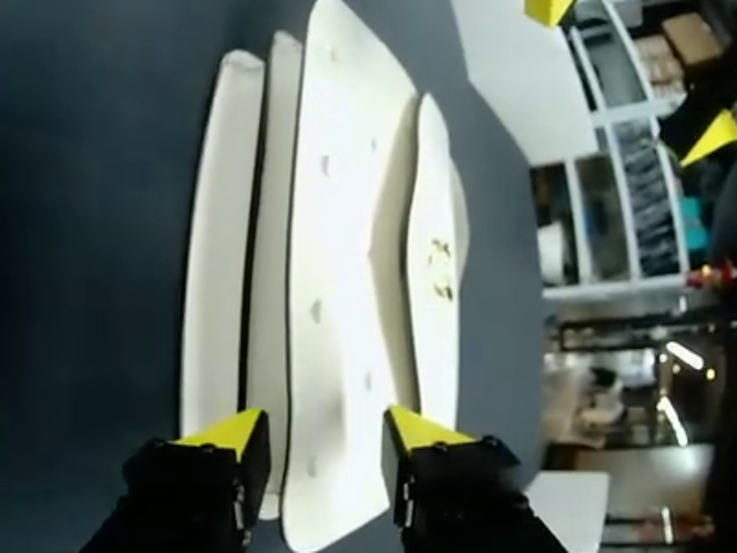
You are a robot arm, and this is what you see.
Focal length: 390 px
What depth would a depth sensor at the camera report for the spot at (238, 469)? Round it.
7 cm.
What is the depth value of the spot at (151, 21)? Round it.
12 cm.
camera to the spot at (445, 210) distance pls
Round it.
20 cm.
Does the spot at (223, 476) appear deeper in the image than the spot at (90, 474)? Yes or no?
No.
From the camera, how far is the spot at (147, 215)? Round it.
13 cm.
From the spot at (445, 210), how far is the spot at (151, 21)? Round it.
17 cm.
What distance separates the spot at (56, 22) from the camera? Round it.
9 cm.
